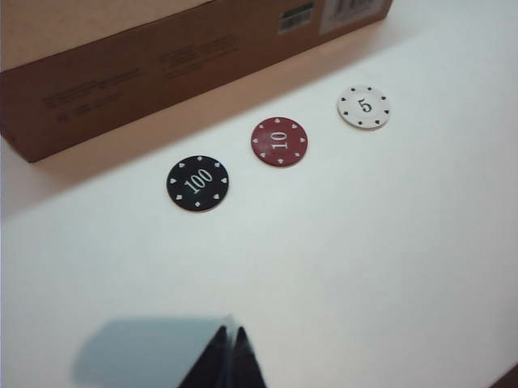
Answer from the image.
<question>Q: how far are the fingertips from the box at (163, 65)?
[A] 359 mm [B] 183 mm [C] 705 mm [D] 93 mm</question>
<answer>[B] 183 mm</answer>
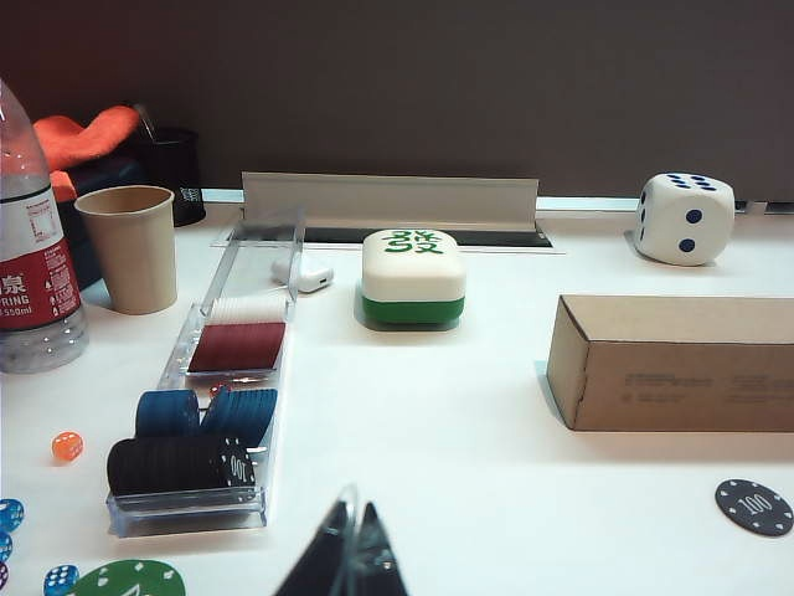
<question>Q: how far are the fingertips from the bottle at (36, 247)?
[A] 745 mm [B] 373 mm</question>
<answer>[B] 373 mm</answer>
